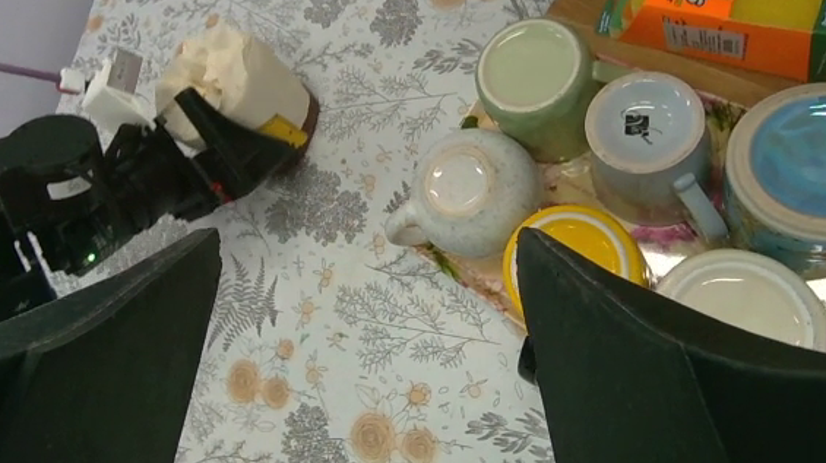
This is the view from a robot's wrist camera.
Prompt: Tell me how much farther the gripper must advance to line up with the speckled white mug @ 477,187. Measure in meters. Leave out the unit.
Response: 0.159

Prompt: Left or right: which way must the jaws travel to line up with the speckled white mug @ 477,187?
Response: right

